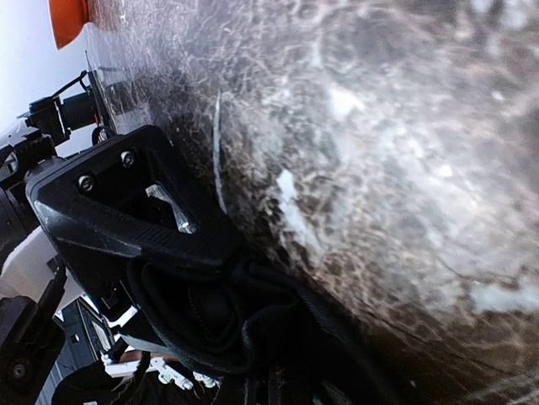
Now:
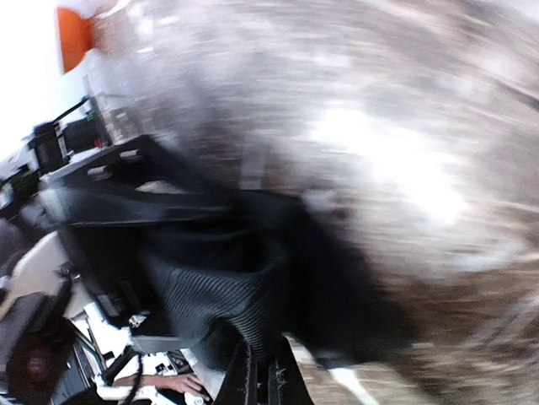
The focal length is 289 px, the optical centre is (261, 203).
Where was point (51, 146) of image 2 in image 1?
[51, 121]
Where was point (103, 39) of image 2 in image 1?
[95, 10]
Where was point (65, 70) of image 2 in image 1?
[59, 45]
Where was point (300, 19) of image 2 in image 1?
out of view
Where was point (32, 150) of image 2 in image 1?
[31, 126]
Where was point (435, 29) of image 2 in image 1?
out of view
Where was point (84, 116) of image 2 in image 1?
[83, 90]
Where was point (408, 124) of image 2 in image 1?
[401, 74]
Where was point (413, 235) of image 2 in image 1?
[406, 249]
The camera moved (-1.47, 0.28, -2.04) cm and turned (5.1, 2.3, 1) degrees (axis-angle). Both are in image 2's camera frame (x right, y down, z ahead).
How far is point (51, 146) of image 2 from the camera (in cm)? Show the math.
Match in image 1: (51, 121)
Lens distortion: too large to triangulate
Estimated depth ≈ 39.6 cm
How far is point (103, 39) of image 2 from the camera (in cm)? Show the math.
Match in image 1: (95, 10)
Lens distortion: too large to triangulate
Estimated depth ≈ 26.8 cm
